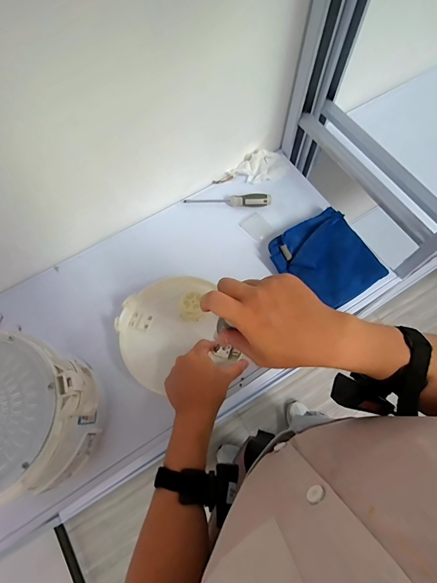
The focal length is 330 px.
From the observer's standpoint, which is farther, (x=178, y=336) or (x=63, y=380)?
(x=178, y=336)

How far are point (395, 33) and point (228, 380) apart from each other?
2.047ft

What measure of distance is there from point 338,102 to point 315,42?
0.589ft

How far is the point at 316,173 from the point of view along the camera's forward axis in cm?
100.5

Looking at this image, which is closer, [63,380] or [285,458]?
[285,458]

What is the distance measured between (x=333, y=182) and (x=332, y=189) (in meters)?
0.025

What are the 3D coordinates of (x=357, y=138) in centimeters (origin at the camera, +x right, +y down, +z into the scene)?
(28.6, -31.5, 67.6)

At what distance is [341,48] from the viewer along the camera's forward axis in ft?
1.935

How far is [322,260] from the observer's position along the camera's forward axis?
0.642 m

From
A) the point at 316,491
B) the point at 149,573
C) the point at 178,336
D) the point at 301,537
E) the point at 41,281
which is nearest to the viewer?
the point at 301,537

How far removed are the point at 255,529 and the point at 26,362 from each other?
1.032 feet

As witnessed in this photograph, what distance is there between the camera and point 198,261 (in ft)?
2.460

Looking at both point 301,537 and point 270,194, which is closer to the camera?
point 301,537

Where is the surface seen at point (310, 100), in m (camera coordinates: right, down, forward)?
(0.190, -0.393, 0.678)

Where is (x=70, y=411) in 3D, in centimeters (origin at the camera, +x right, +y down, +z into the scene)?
(-17.8, 14.5, 39.7)

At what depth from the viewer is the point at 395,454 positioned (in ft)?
0.871

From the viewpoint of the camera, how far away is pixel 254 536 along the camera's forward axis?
0.274 m

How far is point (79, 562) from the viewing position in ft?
4.286

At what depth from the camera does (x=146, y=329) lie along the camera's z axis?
57.5cm

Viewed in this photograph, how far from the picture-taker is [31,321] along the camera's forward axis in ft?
2.102

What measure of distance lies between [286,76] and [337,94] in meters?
0.150

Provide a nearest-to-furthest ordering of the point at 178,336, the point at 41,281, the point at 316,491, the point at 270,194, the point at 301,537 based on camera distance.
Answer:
the point at 301,537, the point at 316,491, the point at 178,336, the point at 41,281, the point at 270,194

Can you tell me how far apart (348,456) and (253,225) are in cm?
50.9
